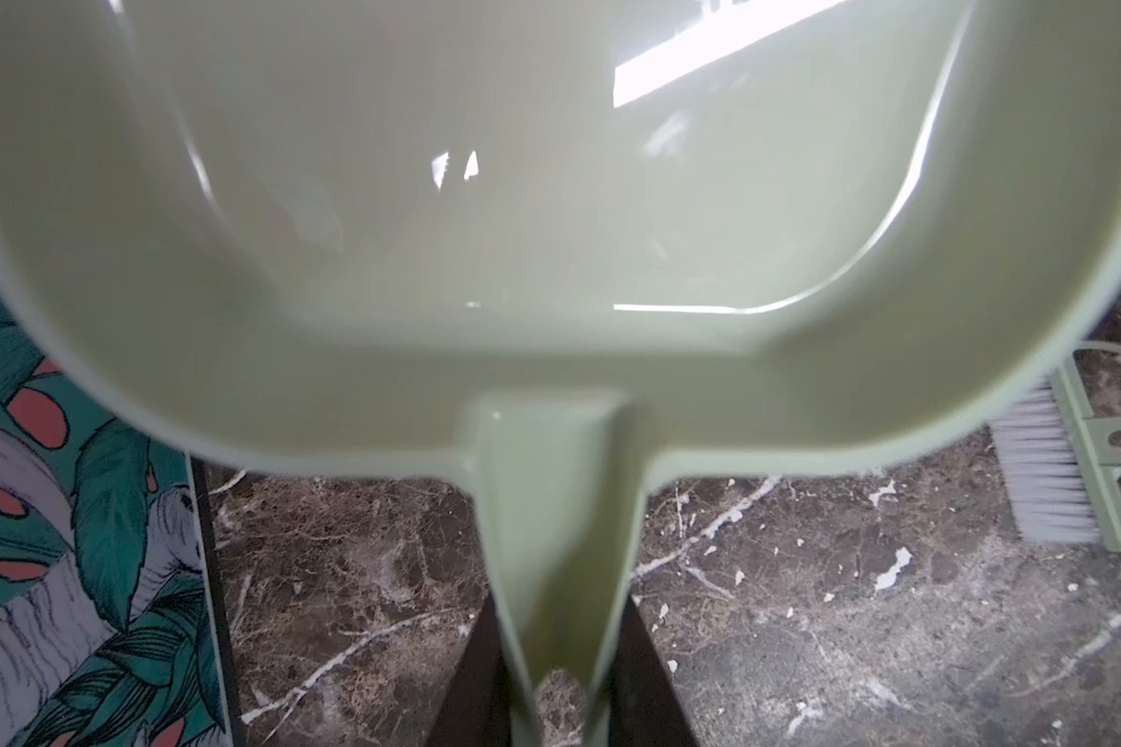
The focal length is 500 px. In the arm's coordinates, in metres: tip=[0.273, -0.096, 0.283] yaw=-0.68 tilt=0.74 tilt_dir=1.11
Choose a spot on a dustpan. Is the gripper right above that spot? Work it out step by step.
Dustpan: pixel (560, 205)
Spot straight below the gripper: (629, 508)
Error right in the image ≈ 0.009 m (as if seen from straight overhead; perspective puts the point's pixel left of the landing spot)
Error up in the image ≈ 0.059 m
Image right, in the arm's axes = (cos(yaw), sin(yaw)) = (cos(-0.68), sin(-0.68)) = (0.778, -0.629)
Image up, in the arm's axes = (-sin(yaw), cos(yaw)) = (0.629, 0.778)
Move = error right × image right + error up × image up = 0.009 × (0.778, -0.629) + 0.059 × (0.629, 0.778) = (0.044, 0.040) m
Goal = tip + move = (0.273, -0.096) + (0.044, 0.040) = (0.317, -0.056) m
Length of the move = √(0.044² + 0.040²) = 0.059 m
Lined up (within 0.02 m)? 0.059 ≥ 0.02, so no
